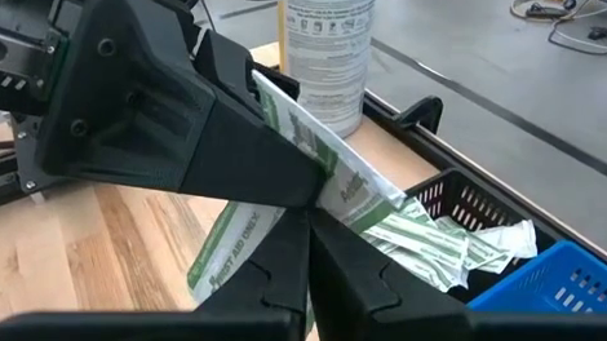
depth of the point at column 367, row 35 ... 0.468 m
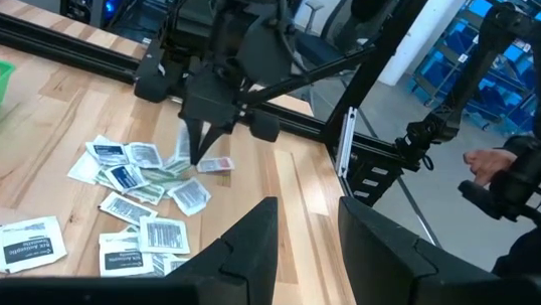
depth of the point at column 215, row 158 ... 0.549 m
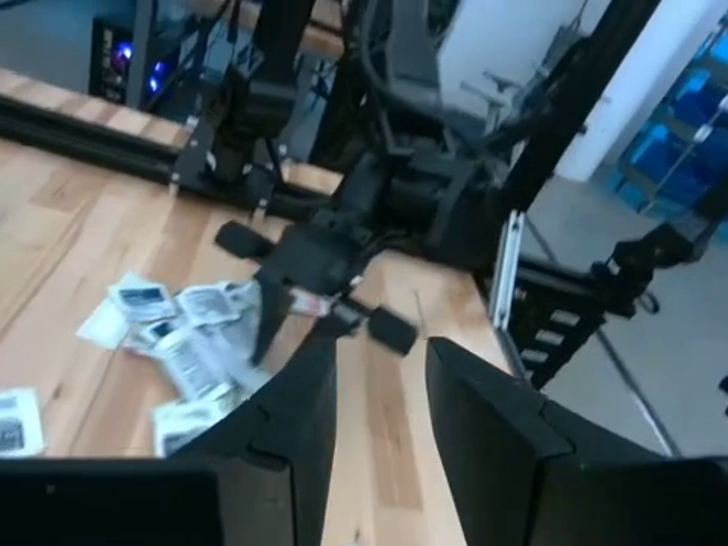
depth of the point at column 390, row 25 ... 0.370 m
